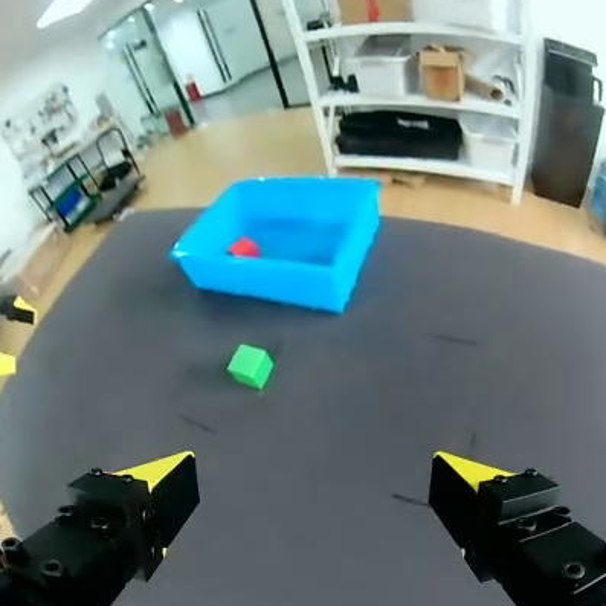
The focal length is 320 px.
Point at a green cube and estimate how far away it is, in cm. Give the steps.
Position in the image: (252, 365)
Opposite edges: (232, 356), (269, 375)
Apparent size = √((269 − 232)² + (375 − 356)²) = 42 px
Actual size ≈ 4.1 cm
Depth = focal length × actual size ÷ apparent size = 320 × 4.1 ÷ 42 = 31.2 cm
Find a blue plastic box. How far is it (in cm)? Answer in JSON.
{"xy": [313, 226], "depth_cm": 44.0}
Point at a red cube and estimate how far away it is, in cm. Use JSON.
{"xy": [244, 246], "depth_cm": 39.9}
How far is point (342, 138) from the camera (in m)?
1.59
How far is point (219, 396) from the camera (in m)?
0.33
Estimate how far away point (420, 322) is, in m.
0.33
